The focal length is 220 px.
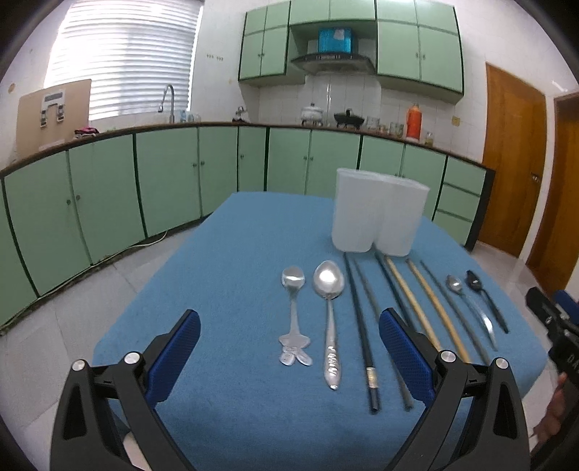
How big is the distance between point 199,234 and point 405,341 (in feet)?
1.172

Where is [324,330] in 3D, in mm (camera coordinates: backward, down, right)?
(-204, 81, 33)

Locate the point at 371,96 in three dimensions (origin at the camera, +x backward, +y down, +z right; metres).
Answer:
(-1.795, -1.549, 0.840)

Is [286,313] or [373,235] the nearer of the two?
[286,313]

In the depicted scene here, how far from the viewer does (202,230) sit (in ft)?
1.225

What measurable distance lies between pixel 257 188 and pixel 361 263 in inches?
78.71

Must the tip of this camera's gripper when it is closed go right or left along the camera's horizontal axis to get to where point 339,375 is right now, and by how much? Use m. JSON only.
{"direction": "right", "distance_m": 0.041}

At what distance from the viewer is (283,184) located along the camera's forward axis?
2.160 meters

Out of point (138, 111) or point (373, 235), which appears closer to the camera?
point (373, 235)

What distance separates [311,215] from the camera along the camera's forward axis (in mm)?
475

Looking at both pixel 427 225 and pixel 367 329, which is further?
pixel 427 225

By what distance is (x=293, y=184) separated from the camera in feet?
6.919

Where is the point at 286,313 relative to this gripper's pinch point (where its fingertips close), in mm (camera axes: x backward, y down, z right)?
(-92, 33, -3)

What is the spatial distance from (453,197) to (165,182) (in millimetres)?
2125

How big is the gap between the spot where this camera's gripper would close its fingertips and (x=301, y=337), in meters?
0.080

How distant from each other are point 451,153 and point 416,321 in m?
1.721

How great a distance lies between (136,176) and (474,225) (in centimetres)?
246.8

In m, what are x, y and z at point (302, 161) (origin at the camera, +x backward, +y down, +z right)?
(-1.954, -0.796, 0.118)

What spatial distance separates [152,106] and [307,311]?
2037mm

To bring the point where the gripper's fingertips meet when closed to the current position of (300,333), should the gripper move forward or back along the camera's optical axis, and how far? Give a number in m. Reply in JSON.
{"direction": "forward", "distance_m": 0.068}

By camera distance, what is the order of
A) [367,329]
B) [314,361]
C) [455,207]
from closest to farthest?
[314,361] → [367,329] → [455,207]

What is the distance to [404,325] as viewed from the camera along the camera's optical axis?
8.6 centimetres

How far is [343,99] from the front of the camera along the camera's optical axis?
1.947m

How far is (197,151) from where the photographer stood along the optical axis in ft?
4.503

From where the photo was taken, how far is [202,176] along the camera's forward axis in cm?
149.4

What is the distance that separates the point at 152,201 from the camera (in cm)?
120.7

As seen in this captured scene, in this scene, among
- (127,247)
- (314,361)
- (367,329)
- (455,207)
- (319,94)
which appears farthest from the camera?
(319,94)
